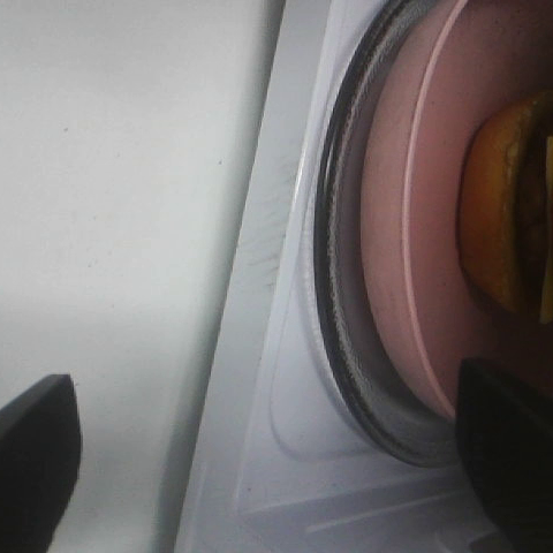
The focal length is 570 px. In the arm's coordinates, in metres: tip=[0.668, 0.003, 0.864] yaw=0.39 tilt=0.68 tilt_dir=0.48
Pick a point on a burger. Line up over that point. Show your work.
Burger: at (521, 218)
Going straight down, the gripper lands at: (44, 260)
Gap right in the picture ~ 0.168 m
Gap up in the picture ~ 0.009 m
Picture right, in the arm's axes = (cos(yaw), sin(yaw)) = (cos(0.39), sin(0.39)) = (0.925, 0.380)
Picture up, in the arm's axes = (-sin(yaw), cos(yaw)) = (-0.380, 0.925)
Move = gap right * picture right + gap up * picture up = 0.168 * (0.925, 0.380) + 0.009 * (-0.380, 0.925) = (0.152, 0.072) m
Goal = tip + move = (0.668, 0.003) + (0.152, 0.072) = (0.820, 0.075) m
Length of the move = sqrt(0.152**2 + 0.072**2) = 0.168 m
Lined up to begin with (within 0.02 m)? 0.168 >= 0.02, so no
